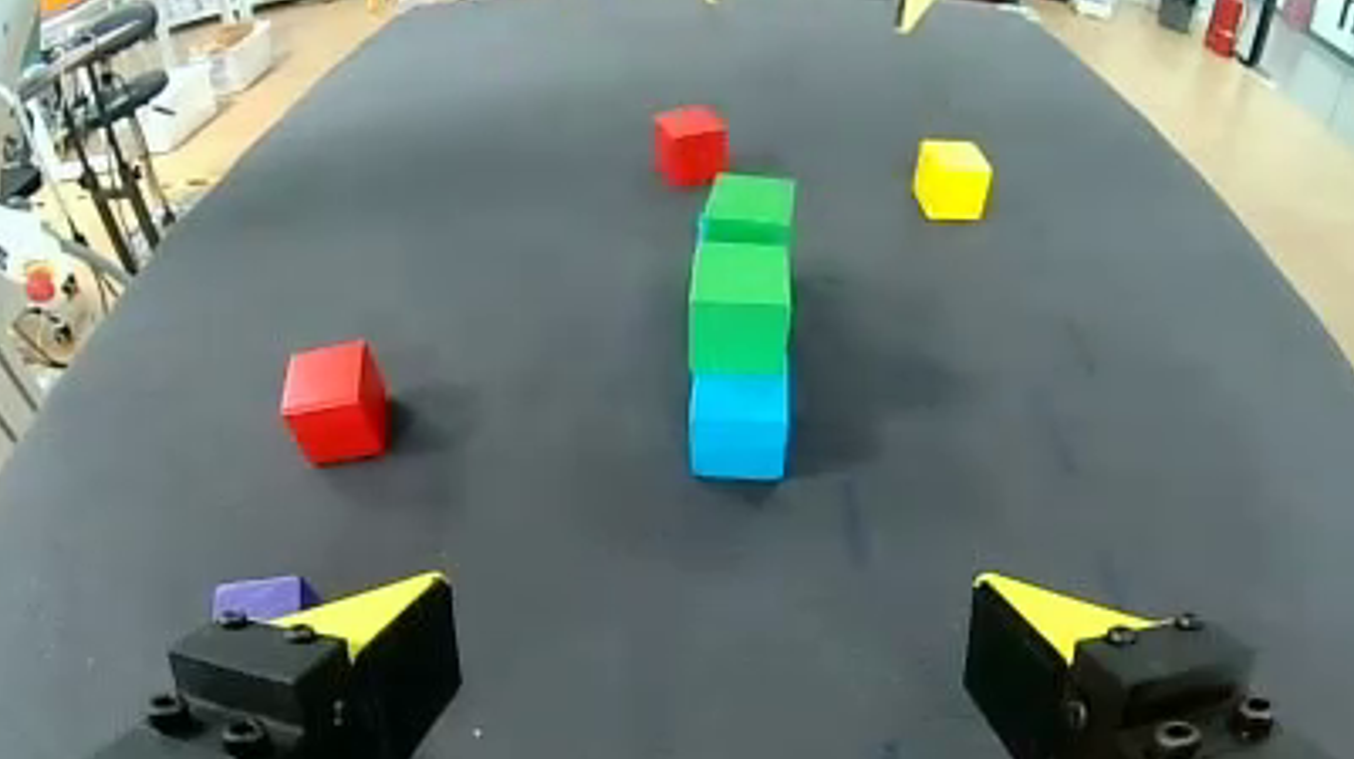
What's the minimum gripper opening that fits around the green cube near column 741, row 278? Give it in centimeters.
2.9 centimeters
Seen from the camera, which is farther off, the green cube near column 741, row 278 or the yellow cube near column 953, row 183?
the yellow cube
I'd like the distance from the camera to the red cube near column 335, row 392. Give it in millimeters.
212 millimeters
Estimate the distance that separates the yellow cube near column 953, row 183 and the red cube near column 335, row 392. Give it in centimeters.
29.2 centimeters
